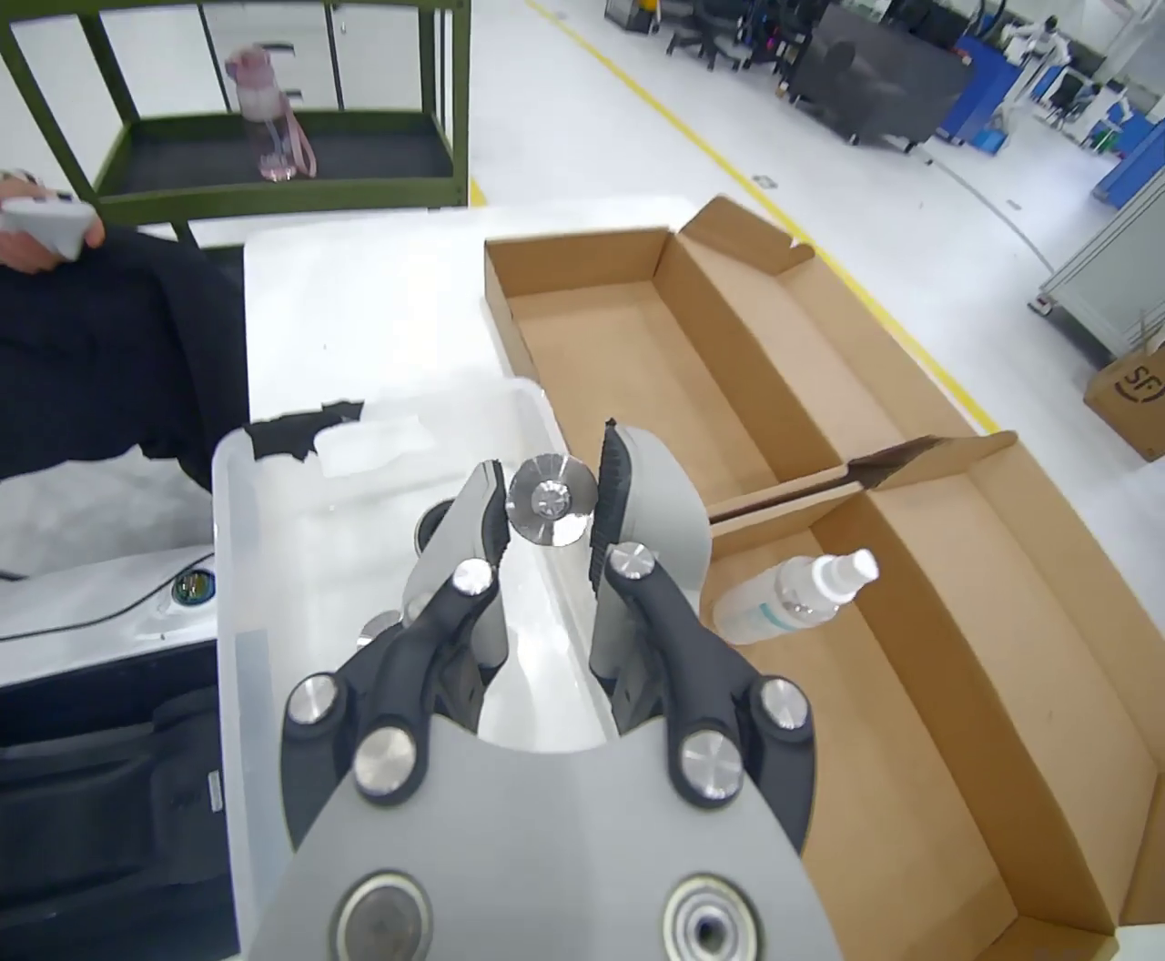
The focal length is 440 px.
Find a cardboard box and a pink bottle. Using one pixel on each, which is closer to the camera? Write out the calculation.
Cardboard box: pixel (985, 695), depth ~ 26.2 cm
Pink bottle: pixel (280, 145), depth ~ 80.2 cm
Compare the depths: 26.2 < 80.2
Closer: cardboard box
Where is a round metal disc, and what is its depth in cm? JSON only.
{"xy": [552, 499], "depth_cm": 12.0}
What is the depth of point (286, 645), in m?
0.279
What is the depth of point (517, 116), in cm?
206.2
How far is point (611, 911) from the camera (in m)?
0.044
